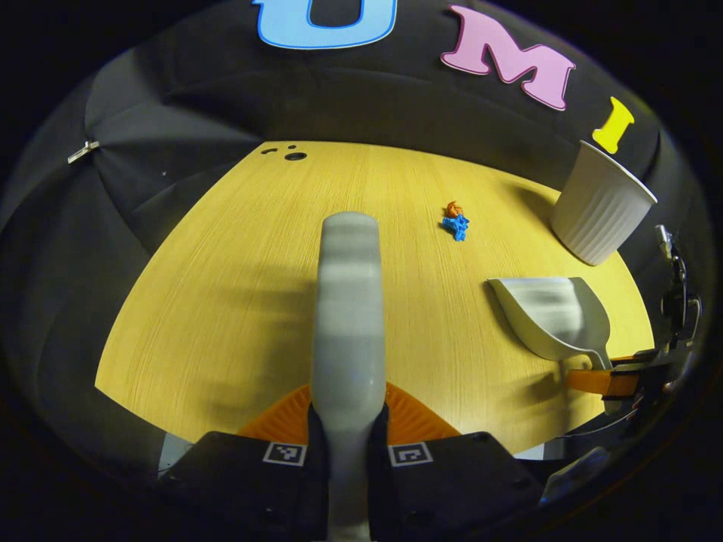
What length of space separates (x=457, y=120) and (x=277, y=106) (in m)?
0.441

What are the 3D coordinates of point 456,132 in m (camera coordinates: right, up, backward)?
(0.246, 0.397, -0.484)

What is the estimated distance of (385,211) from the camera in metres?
0.381

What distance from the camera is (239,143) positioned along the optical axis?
51.9 centimetres

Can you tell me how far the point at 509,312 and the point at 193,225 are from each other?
19.72 inches

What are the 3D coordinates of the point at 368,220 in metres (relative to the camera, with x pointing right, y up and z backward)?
(0.005, 0.035, -0.144)

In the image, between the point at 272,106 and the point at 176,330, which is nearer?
the point at 176,330

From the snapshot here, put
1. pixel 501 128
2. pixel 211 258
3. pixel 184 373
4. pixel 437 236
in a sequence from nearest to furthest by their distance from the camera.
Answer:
pixel 184 373 < pixel 211 258 < pixel 437 236 < pixel 501 128

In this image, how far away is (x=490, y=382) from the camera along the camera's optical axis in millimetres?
211

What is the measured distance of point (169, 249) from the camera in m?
0.292

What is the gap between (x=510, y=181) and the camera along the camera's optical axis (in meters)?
0.542

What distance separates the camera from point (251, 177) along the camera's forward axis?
0.437 m

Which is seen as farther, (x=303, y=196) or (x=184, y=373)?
(x=303, y=196)

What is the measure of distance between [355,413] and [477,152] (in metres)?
0.699

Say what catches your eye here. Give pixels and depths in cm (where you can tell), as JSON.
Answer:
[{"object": "broom", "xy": [349, 317], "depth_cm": 11.0}, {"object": "tabletop", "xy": [224, 301], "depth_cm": 24.8}, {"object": "trash", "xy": [457, 223], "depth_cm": 35.1}, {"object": "dustpan", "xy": [552, 317]}]

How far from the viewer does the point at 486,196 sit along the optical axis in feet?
1.503

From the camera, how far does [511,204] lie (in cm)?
45.5

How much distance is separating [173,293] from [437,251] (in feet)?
1.217
